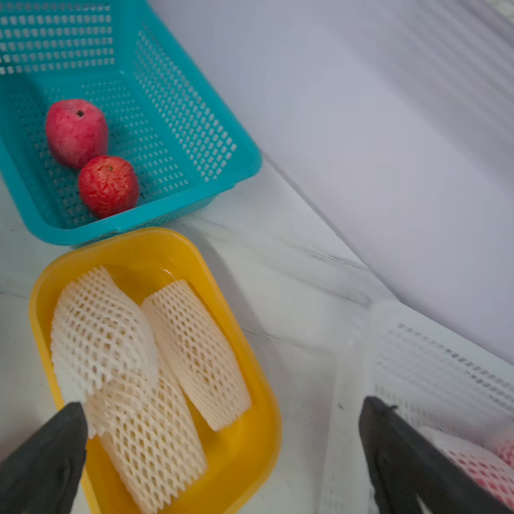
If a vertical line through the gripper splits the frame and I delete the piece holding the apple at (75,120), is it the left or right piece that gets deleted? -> left
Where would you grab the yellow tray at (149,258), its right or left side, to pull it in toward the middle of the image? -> right
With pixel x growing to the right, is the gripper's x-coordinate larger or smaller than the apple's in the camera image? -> larger
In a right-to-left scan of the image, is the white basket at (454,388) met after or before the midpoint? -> before
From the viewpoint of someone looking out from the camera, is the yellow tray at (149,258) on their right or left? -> left
